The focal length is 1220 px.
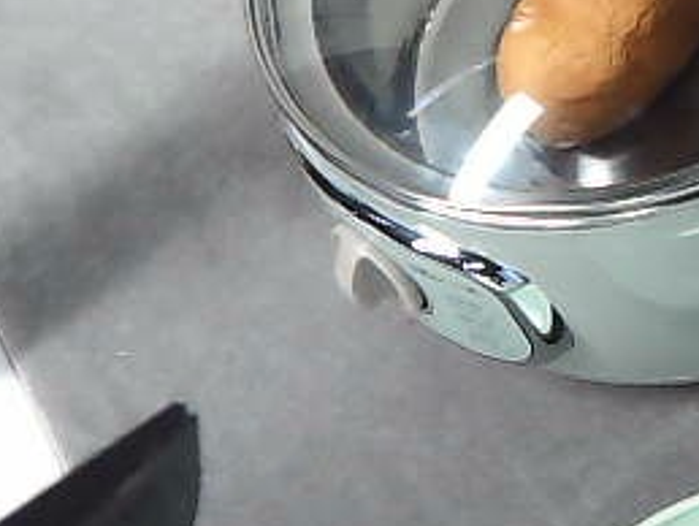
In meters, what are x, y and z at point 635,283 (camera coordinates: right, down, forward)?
(0.081, 0.006, 0.345)

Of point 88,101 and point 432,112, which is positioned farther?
point 88,101

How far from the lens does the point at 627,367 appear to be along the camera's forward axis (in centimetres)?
39.3

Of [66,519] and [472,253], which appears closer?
[66,519]

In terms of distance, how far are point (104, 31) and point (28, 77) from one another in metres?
0.046

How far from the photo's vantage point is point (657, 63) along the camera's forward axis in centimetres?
40.0

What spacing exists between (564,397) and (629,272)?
0.383ft

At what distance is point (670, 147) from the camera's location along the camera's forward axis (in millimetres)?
430

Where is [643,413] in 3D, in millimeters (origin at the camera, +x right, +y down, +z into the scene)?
(104, 54, 433)

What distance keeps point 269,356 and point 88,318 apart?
9.7 cm

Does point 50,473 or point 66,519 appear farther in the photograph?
point 50,473

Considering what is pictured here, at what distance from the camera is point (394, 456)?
1.535 feet

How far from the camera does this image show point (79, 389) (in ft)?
1.793

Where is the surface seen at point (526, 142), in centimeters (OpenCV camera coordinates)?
(6.3, -4.3, 43.4)

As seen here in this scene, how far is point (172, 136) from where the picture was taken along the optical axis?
59.1 centimetres

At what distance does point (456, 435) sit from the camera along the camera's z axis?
46.1 centimetres

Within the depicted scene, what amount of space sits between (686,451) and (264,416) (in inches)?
6.66

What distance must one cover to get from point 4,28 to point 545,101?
14.98 inches

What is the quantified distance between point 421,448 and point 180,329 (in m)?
0.129

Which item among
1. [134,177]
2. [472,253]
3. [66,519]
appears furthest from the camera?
[134,177]

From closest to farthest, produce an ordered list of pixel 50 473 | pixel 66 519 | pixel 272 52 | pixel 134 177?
pixel 66 519 → pixel 272 52 → pixel 50 473 → pixel 134 177

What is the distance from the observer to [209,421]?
510mm

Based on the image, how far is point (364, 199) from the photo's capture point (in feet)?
1.212
